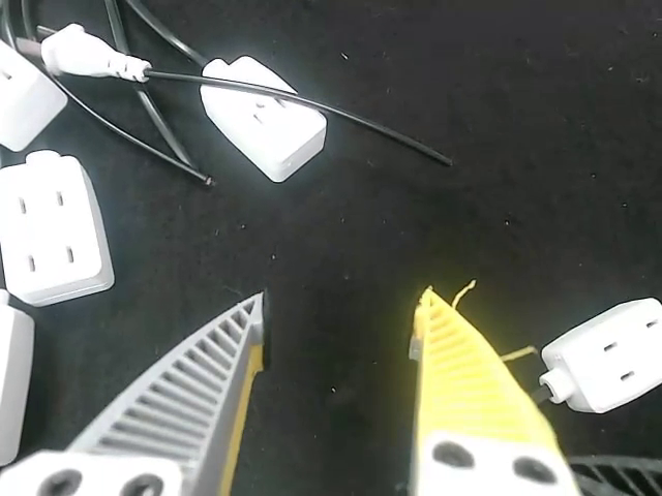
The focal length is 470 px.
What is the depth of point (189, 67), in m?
0.208
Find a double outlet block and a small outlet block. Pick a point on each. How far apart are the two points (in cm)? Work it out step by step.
Double outlet block: pixel (51, 228), depth ≈ 15.9 cm
Small outlet block: pixel (605, 351), depth ≈ 17.6 cm
Offset across the image ≈ 20.2 cm
Depth offset = 17.6 - 15.9 = 1.7 cm
Total distance = √(offset across the image² + depth offset²) = √(20.2² + 1.7²) = 20.3 cm
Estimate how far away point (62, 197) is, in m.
0.163
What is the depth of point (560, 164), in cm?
22.0
